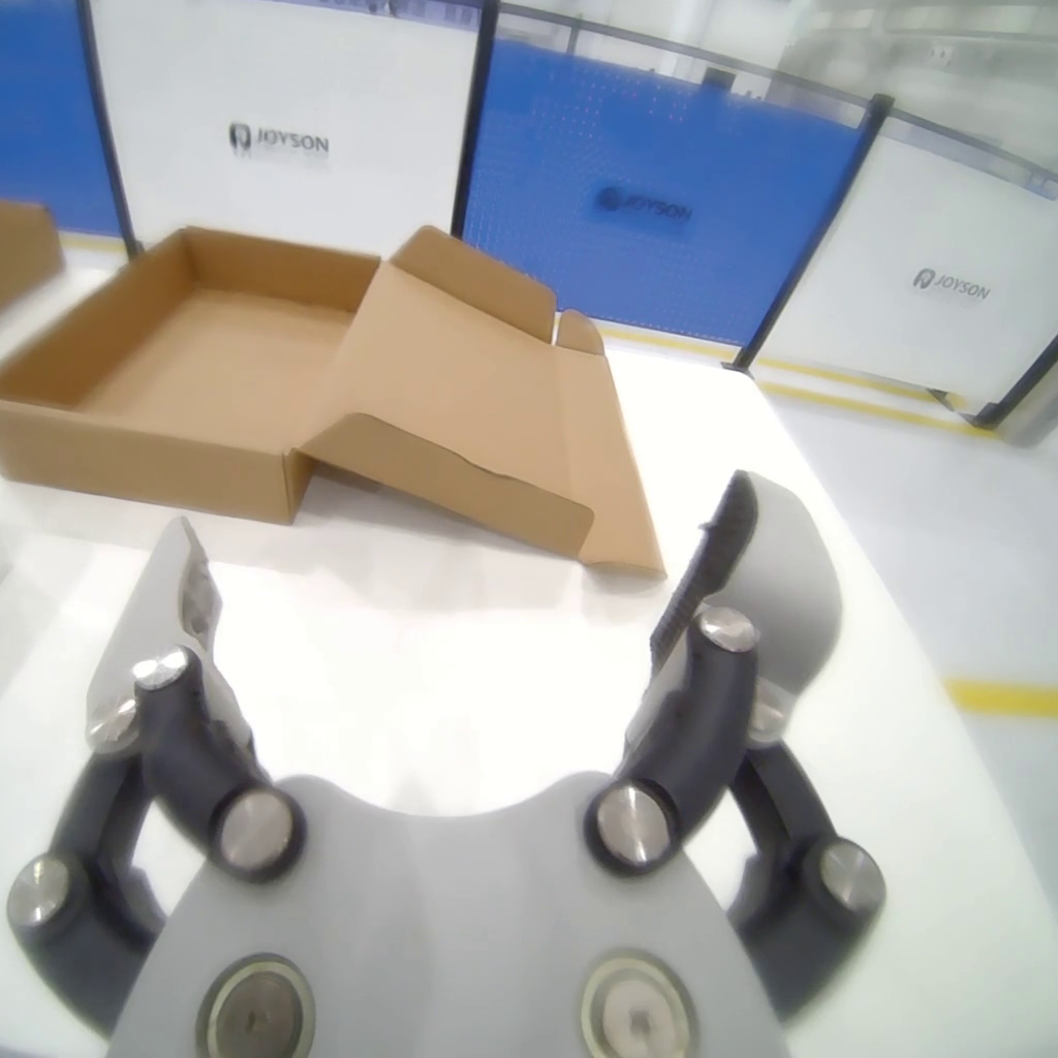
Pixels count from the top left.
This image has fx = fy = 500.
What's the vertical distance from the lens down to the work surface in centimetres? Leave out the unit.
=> 27.2
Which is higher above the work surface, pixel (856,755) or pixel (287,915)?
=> pixel (287,915)
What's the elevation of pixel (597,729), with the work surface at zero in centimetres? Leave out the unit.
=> 0.0
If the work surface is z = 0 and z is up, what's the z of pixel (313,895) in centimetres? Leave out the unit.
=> 20.0
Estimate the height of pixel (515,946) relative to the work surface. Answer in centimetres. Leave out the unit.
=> 20.4
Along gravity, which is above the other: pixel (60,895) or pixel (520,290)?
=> pixel (60,895)
